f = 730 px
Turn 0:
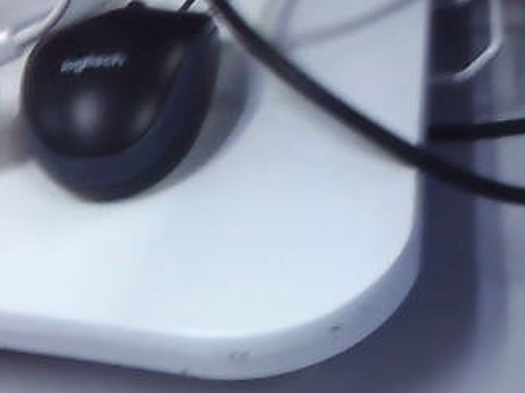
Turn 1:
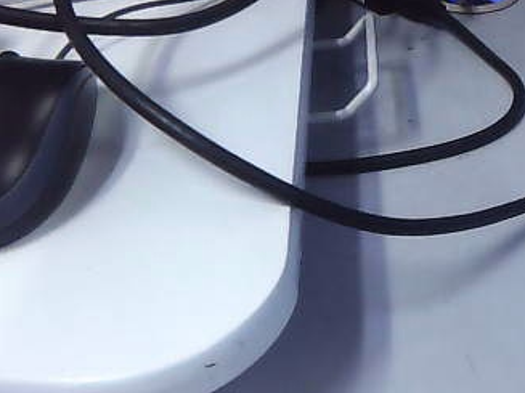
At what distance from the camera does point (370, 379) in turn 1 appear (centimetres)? 25.0 cm
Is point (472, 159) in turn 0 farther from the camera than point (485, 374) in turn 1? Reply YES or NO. YES
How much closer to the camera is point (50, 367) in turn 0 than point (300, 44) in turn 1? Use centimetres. 7.2 cm
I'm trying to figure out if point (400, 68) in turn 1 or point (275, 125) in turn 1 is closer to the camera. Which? Point (275, 125) in turn 1
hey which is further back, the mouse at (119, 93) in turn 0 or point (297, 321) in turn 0 The mouse at (119, 93) in turn 0
